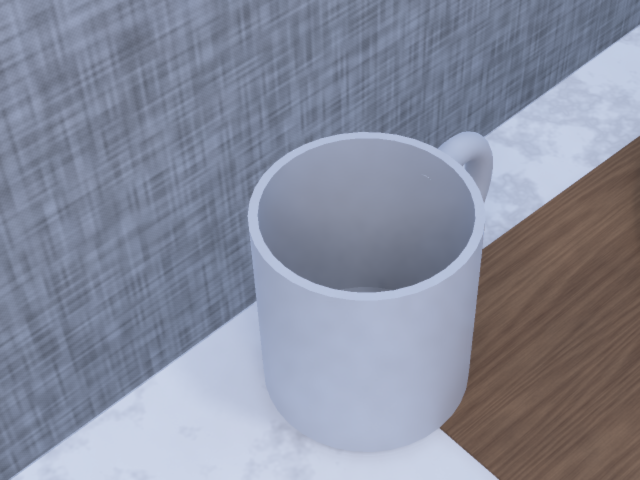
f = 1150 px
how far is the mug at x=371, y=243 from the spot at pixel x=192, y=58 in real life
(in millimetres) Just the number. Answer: 242
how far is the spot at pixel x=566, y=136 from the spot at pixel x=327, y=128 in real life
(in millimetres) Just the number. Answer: 269
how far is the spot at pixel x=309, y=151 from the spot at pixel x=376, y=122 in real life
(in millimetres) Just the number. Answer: 408
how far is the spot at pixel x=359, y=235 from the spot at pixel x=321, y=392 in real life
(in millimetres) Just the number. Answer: 67
